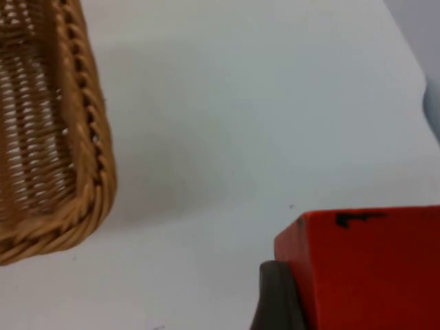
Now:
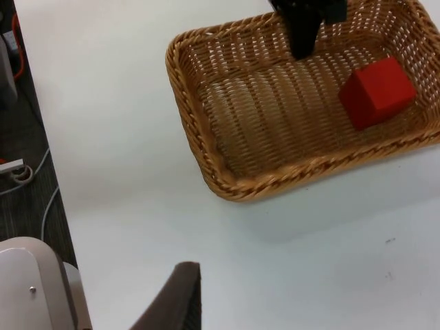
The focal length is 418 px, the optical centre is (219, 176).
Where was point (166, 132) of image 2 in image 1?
out of view
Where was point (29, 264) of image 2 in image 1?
out of view
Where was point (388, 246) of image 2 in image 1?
out of view
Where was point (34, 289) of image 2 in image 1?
out of view
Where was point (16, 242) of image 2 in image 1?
out of view
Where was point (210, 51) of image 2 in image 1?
out of view
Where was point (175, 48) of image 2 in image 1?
out of view
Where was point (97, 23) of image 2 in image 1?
out of view
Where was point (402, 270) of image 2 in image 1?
out of view
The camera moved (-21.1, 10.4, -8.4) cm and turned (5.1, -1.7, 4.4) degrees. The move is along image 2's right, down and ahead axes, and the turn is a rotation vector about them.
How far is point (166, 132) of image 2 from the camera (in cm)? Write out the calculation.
In image 1: out of view, so can't triangulate
Depth by eye ~ 48.7 cm
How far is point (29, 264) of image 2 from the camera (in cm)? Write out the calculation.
In image 1: out of view, so can't triangulate
Depth by eye ~ 66.1 cm
